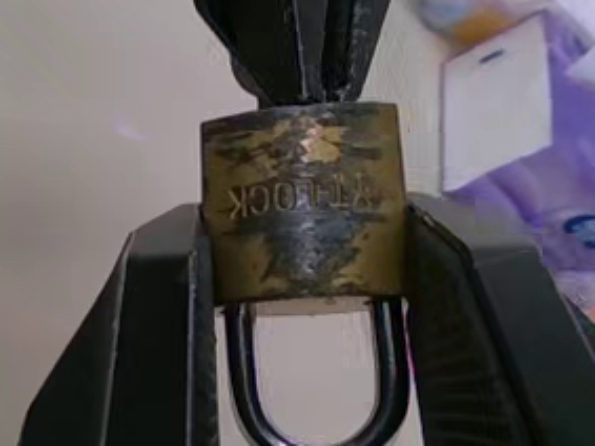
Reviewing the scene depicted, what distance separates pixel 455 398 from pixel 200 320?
2.4cm

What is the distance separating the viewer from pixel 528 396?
0.213ft

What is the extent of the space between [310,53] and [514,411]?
4.8 cm

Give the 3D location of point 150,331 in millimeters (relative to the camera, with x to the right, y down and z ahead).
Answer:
(-13, 9, 70)

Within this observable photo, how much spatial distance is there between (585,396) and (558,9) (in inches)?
14.40

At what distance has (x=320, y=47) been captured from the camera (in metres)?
0.096

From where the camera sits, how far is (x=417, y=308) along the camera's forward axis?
91mm

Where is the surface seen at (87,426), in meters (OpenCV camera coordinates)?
(-0.016, 0.016, 0.062)

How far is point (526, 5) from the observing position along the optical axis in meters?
0.410

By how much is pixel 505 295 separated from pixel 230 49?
48mm

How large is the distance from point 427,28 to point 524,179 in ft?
0.343

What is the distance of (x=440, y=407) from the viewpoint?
0.083m

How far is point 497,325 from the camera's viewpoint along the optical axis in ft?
0.232

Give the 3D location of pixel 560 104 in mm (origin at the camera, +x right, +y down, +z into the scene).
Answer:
(118, -54, 391)

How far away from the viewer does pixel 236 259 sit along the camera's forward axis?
9.3cm

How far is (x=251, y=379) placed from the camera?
95mm

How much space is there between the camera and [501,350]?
69 millimetres
